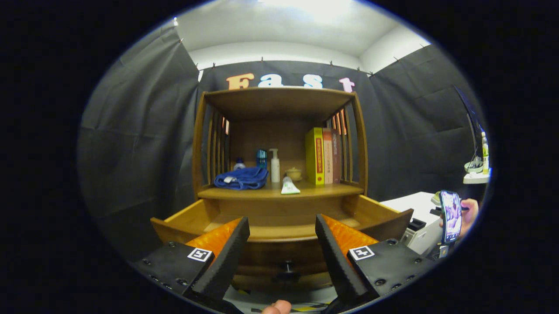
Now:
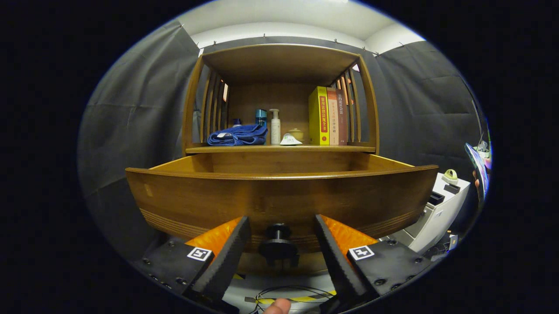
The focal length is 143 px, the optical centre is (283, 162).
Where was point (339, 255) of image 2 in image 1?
on the gripper
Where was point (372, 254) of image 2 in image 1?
on the gripper
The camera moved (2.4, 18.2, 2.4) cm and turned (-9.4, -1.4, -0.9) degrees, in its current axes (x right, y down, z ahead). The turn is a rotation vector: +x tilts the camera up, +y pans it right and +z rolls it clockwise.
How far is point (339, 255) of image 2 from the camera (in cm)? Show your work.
In image 1: it moves with the camera, so can't triangulate
Depth by eye ≈ 6.7 cm
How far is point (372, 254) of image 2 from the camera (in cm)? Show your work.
In image 1: it moves with the camera, so can't triangulate
Depth by eye ≈ 5.5 cm
